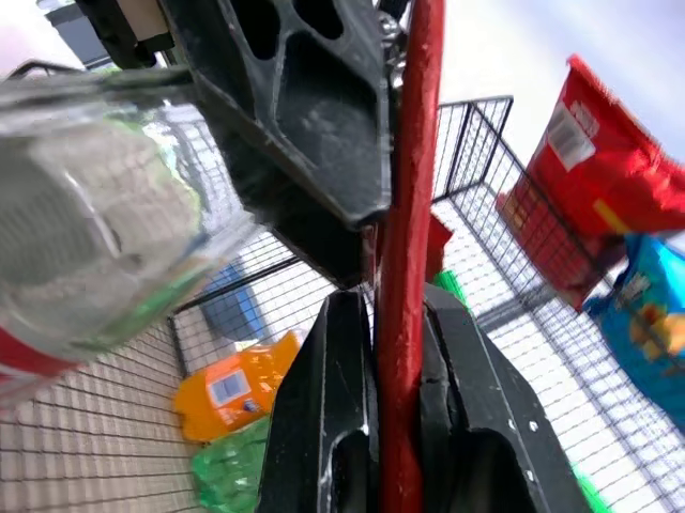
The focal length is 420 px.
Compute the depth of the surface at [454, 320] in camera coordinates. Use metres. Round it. 0.07 metres.
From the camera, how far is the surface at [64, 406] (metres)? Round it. 0.22 metres.
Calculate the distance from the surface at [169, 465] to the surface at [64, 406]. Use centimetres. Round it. 11 centimetres.
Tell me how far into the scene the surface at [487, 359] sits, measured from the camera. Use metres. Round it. 0.06 metres.
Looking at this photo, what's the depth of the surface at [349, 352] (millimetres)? 68 millimetres.
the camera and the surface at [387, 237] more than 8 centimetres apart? No.
